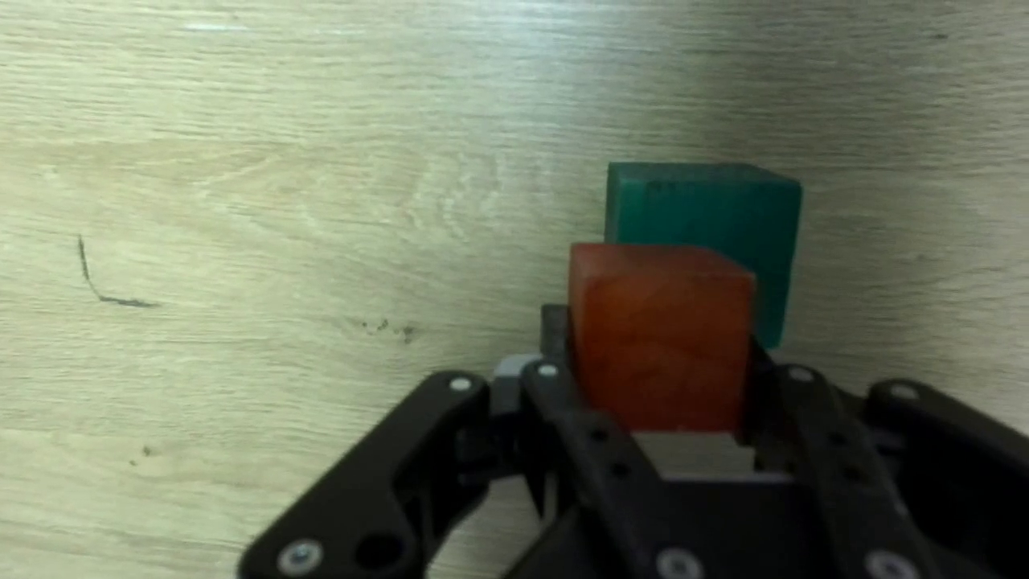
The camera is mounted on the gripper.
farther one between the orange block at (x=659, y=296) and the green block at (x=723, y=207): The green block.
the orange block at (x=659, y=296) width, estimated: 4.0 centimeters.
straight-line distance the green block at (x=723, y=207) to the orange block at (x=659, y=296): 4.3 centimeters.
